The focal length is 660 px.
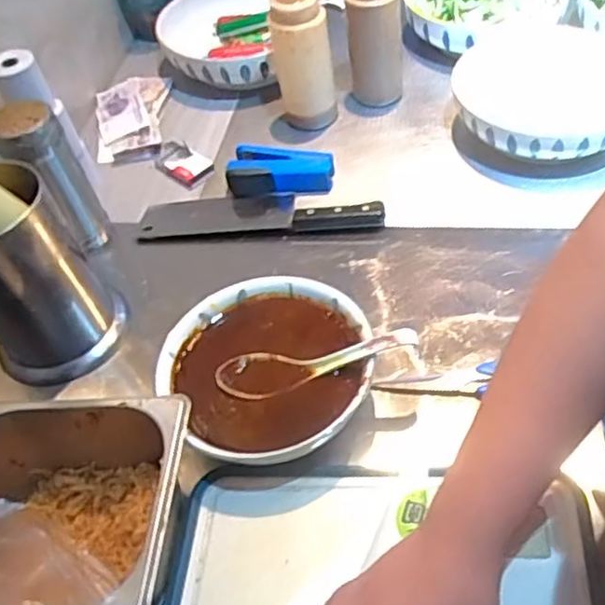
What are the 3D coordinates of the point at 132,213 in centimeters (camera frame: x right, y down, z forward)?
(-19.1, -10.2, 78.5)

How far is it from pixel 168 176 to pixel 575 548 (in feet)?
2.005

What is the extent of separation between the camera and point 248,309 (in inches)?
23.80

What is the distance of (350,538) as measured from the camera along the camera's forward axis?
0.487 meters

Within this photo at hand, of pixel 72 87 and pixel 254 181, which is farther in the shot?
pixel 72 87

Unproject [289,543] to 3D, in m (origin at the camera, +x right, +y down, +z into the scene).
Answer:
(-0.009, 0.180, 0.494)

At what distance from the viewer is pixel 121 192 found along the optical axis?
0.795 m

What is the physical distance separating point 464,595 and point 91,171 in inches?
24.90

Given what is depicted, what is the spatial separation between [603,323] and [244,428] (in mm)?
289

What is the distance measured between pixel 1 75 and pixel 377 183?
16.61 inches

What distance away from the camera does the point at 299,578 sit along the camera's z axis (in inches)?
18.69

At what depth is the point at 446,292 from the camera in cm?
64.5

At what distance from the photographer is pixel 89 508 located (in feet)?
1.769

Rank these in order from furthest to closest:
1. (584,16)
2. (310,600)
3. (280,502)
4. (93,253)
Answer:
(584,16), (93,253), (280,502), (310,600)

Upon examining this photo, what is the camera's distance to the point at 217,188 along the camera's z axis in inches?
31.79

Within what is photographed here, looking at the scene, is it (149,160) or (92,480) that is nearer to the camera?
(92,480)

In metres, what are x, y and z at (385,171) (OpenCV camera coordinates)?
(0.105, -0.165, 0.829)

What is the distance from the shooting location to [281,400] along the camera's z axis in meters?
0.540

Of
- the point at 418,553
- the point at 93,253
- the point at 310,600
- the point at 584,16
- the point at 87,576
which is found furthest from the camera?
the point at 584,16

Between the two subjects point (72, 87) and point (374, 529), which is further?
point (72, 87)

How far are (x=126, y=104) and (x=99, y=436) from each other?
53.2 cm

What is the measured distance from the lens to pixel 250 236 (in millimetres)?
737

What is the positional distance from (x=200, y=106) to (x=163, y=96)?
4.9 cm
